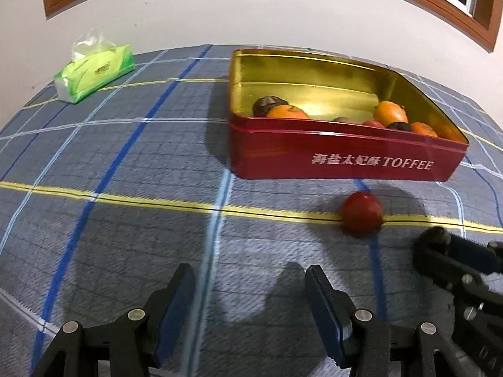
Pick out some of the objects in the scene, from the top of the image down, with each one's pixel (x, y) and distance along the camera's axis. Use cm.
1. green tissue pack: [83, 76], 25.9 cm
2. red toffee tin box: [337, 94], 27.6 cm
3. dark brown round fruit: [262, 106], 20.7 cm
4. orange fruit: [284, 111], 17.6 cm
5. orange fruit: [386, 112], 20.6 cm
6. dark brown round fruit: [399, 125], 18.6 cm
7. orange fruit: [423, 128], 18.5 cm
8. red ball: [361, 213], 13.3 cm

